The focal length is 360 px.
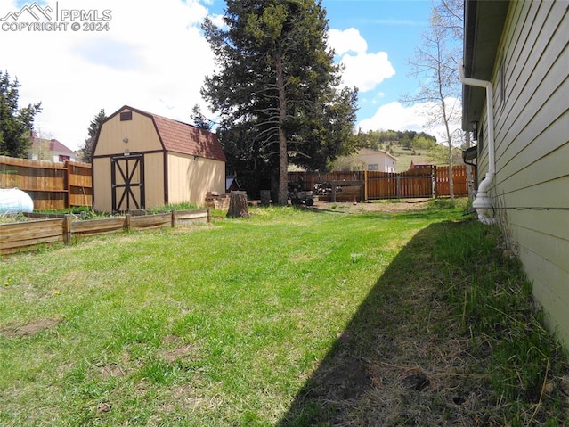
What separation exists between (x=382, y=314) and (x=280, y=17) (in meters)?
15.2

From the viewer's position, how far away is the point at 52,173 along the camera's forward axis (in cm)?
1425

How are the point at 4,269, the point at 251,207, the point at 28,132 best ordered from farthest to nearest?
the point at 28,132
the point at 251,207
the point at 4,269

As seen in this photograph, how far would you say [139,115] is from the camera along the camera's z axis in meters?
13.3

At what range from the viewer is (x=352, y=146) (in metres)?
16.9

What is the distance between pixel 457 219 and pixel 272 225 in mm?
4575

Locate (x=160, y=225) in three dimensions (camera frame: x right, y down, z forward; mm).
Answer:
(-2911, 292, 8465)

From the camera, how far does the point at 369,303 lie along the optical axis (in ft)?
10.8

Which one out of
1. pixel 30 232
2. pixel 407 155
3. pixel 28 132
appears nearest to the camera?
pixel 30 232

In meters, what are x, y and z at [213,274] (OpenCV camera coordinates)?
(-0.92, 0.78, 4.65)

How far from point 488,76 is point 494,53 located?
85 cm

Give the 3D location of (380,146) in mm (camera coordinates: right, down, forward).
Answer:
(19430, -13504, 72662)

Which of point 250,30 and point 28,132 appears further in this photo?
point 28,132

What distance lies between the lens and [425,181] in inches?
769

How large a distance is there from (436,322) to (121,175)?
13.8 metres

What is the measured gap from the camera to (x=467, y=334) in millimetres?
2475

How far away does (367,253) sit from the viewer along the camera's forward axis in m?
4.99

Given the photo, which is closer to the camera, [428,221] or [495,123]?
[495,123]

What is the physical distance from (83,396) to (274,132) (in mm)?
16065

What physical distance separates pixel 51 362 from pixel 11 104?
21.4 metres

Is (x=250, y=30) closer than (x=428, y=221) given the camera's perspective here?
No

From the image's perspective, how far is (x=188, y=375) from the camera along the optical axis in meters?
2.49

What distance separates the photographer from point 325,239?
6.77 metres
